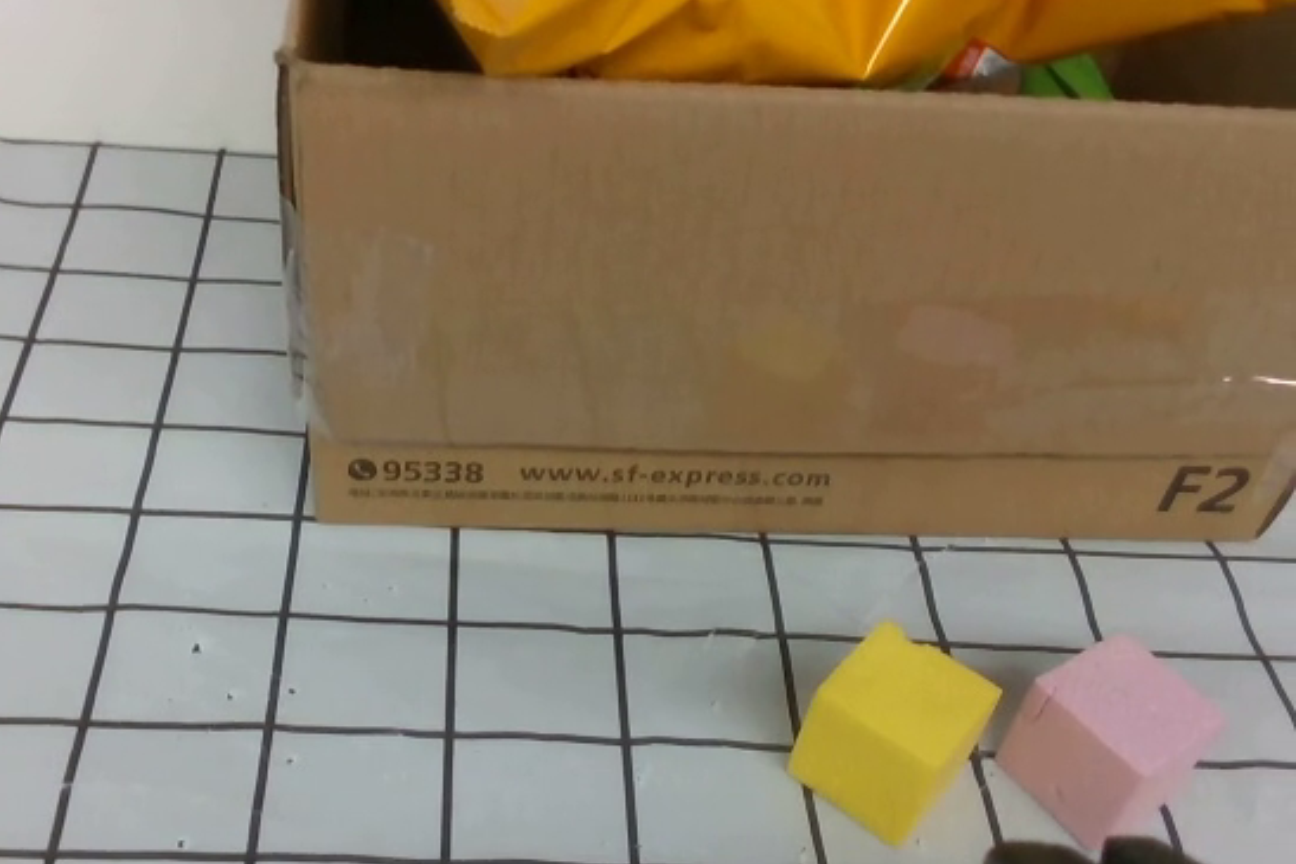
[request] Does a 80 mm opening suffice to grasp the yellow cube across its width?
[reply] yes
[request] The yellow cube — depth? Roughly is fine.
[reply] 365 mm
